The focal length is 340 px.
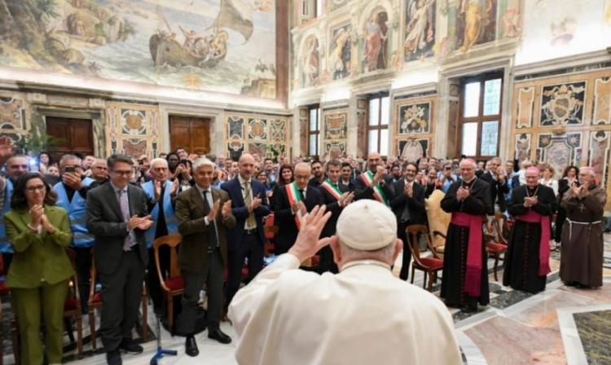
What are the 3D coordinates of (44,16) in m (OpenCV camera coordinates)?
(-9.14, -5.80, 12.05)

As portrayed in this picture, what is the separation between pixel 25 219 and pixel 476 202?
468 centimetres

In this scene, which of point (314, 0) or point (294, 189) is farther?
point (314, 0)

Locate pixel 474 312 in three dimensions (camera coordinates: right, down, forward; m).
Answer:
(2.13, 1.64, 4.34)

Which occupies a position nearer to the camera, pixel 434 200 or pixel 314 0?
pixel 434 200

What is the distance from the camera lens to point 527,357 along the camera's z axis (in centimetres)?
335

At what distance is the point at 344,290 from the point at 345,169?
176 inches

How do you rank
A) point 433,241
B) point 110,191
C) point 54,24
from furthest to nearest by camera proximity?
1. point 54,24
2. point 433,241
3. point 110,191

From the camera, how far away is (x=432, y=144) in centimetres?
1188

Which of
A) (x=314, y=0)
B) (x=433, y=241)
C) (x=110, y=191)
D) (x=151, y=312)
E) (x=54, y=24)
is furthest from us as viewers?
(x=314, y=0)

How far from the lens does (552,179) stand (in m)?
7.81

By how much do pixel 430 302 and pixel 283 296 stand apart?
1.70ft

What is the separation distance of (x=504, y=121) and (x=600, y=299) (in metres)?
6.52

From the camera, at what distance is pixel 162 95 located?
14.6 metres

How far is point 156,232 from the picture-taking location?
4.16 metres

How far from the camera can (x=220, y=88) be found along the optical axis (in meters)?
16.1

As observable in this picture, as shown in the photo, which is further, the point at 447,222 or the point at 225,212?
the point at 447,222

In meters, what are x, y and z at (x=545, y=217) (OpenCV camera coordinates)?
(3.40, 0.49, 4.88)

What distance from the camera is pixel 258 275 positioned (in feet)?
4.65

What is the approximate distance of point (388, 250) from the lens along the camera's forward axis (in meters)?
1.29

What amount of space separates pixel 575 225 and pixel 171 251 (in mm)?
5722

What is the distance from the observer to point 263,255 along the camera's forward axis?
166 inches

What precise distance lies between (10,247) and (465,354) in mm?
4654
